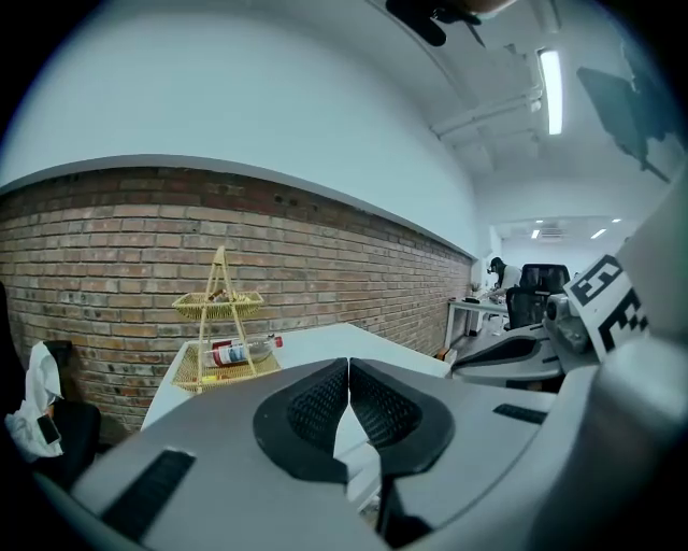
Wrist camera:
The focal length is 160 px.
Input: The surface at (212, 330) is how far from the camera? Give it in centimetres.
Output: 54.3 cm
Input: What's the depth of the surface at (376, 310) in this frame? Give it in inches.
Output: 42.4 in
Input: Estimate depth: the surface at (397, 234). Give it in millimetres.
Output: 1188 mm
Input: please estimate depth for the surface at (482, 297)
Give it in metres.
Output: 1.836 m
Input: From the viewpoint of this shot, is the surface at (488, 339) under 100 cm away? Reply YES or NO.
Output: NO
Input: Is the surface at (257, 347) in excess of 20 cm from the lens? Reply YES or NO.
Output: YES
